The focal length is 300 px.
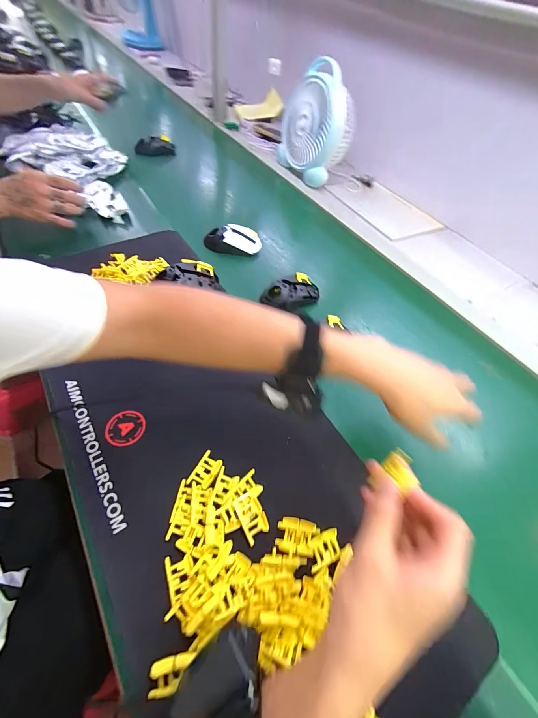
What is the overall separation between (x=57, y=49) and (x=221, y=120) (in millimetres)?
900

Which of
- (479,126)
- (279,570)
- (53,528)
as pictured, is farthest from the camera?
(479,126)

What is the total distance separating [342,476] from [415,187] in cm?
102.5

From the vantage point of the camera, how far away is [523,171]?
827 millimetres

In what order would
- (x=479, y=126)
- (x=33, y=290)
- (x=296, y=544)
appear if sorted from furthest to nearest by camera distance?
(x=479, y=126) → (x=296, y=544) → (x=33, y=290)

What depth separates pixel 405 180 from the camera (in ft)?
3.35

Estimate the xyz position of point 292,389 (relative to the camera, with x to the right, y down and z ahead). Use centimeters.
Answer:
(2.4, 3.1, 31.4)

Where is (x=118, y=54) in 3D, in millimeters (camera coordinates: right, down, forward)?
(-747, -1514, 1509)

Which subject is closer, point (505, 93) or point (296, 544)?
point (296, 544)

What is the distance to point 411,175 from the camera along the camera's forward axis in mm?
1016

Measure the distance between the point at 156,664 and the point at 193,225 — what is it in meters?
1.19

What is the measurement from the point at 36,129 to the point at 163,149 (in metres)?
0.33

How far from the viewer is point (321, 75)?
77.9cm

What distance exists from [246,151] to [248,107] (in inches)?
17.60

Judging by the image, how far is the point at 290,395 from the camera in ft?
1.04

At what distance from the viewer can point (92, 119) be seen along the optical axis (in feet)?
3.14

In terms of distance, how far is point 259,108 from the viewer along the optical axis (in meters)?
1.23

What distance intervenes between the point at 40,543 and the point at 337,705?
0.41m

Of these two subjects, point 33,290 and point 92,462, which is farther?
point 92,462

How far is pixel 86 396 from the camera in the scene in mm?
414

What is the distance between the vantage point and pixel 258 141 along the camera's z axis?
1.06 meters

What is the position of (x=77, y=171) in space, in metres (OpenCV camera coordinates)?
(-0.465, -0.454, 0.735)

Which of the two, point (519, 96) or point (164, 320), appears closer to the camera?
point (164, 320)
